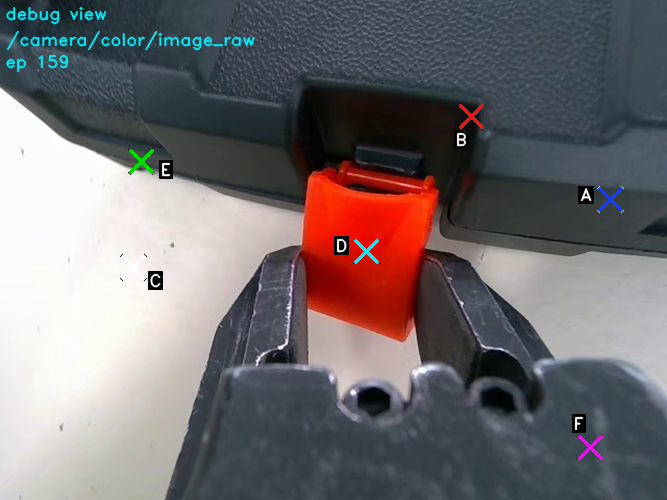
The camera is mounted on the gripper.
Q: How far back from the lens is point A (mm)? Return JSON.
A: {"estimate_mm": 69}
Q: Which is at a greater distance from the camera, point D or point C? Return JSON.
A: {"estimate": "point C"}
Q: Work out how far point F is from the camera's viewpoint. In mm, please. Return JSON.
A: {"estimate_mm": 42}
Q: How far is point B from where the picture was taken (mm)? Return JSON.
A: {"estimate_mm": 72}
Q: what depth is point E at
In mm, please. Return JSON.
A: {"estimate_mm": 111}
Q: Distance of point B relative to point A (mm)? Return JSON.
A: {"estimate_mm": 28}
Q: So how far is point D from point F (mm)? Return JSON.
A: {"estimate_mm": 56}
